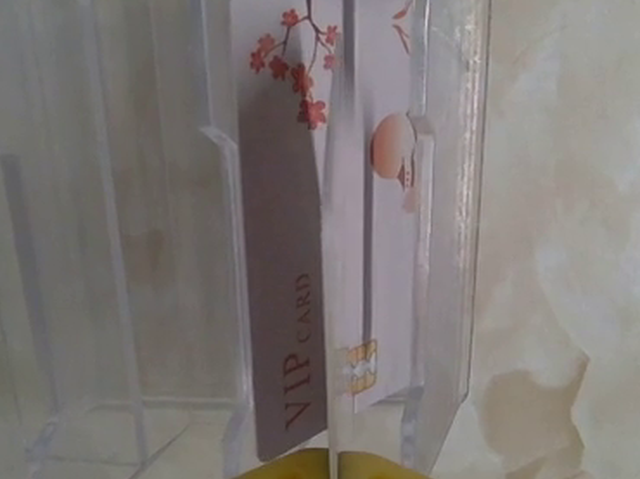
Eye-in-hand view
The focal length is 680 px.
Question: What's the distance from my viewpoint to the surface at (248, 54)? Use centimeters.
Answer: 10.6 centimeters

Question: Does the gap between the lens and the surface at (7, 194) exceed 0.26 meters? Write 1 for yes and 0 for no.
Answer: 0

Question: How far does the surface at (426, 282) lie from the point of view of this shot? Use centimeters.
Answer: 15.6 centimeters

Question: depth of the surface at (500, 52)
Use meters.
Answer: 0.145 meters

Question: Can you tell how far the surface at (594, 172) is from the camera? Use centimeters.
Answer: 15.3 centimeters

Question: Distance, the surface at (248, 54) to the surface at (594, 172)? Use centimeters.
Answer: 8.8 centimeters

